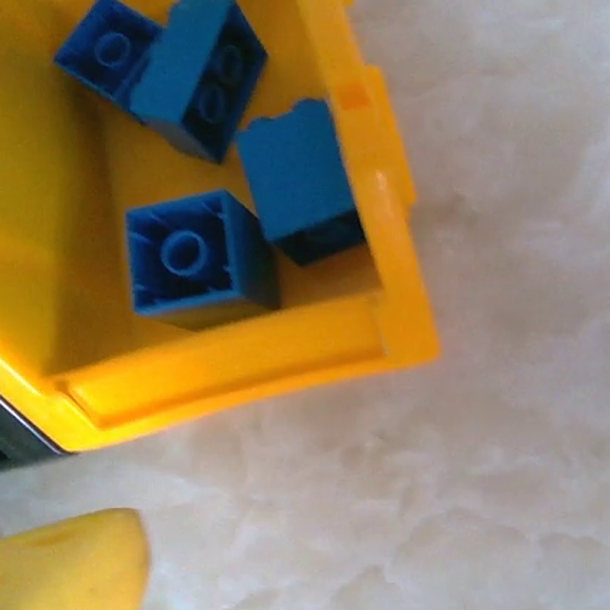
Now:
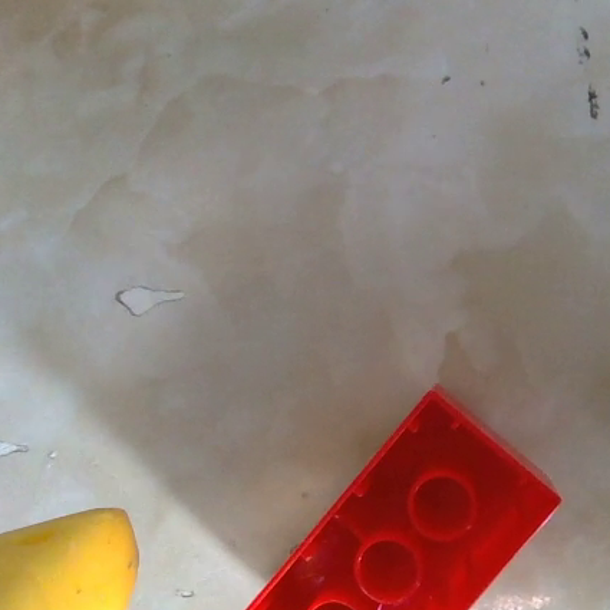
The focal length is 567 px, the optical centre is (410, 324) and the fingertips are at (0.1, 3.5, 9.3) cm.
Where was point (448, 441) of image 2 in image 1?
out of view
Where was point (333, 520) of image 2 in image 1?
out of view
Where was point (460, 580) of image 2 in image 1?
out of view
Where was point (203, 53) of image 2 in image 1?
[454, 490]
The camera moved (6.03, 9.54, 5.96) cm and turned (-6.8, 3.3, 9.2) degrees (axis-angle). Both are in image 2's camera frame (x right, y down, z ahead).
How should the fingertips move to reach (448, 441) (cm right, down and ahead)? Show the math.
Same point in image 1: out of view, so can't triangulate
Estimated depth ~ 10.8 cm
Right of the camera = (x - centre x) * depth / focal length = (448 - 410) * 10.8 / 567 = 0.7 cm
Down from the camera = (y - centre y) * depth / focal length = (441 - 324) * 10.8 / 567 = 2.2 cm
Offset = (right, down, depth) - fingertips = (0.7, 2.2, 10.8) - (0.1, 3.5, 9.3) = (0.6, -1.3, 1.5) cm
If I closed now, would that point be between the fingertips? no
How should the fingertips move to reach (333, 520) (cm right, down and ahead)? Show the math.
Same point in image 1: out of view, so can't triangulate
Estimated depth ~ 11.0 cm
Right of the camera = (x - centre x) * depth / focal length = (333 - 410) * 11.0 / 567 = -1.5 cm
Down from the camera = (y - centre y) * depth / focal length = (520 - 324) * 11.0 / 567 = 3.8 cm
Offset = (right, down, depth) - fingertips = (-1.5, 3.8, 11.0) - (0.1, 3.5, 9.3) = (-1.6, 0.3, 1.7) cm
If I closed now, would that point be between the fingertips? maybe
